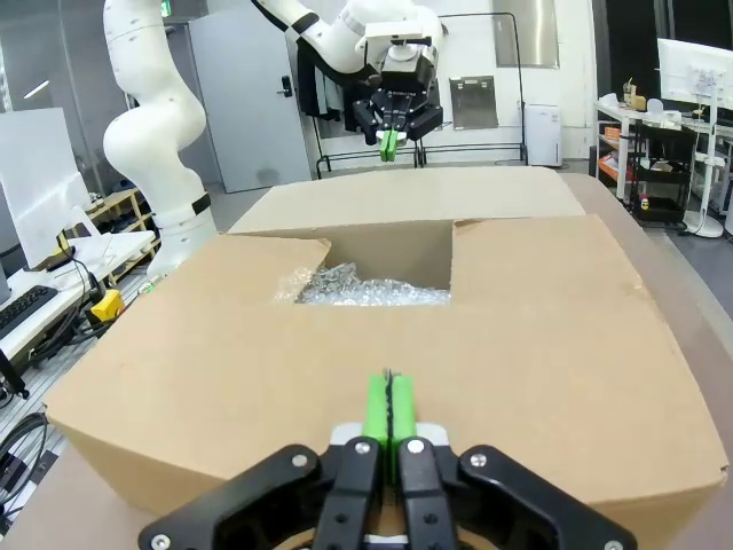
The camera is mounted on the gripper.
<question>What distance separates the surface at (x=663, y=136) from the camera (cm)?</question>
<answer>About 189.7 centimetres from the camera.</answer>
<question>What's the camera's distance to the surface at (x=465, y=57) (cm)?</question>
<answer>325.5 centimetres or so.</answer>
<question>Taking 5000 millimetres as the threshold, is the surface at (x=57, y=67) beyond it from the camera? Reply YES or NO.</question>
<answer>NO</answer>
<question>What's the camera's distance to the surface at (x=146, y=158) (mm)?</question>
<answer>Roughly 586 millimetres from the viewpoint.</answer>
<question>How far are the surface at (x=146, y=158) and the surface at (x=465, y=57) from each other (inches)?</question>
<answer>It's about 137.3 inches.</answer>
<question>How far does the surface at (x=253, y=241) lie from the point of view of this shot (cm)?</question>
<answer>35.7 centimetres from the camera.</answer>
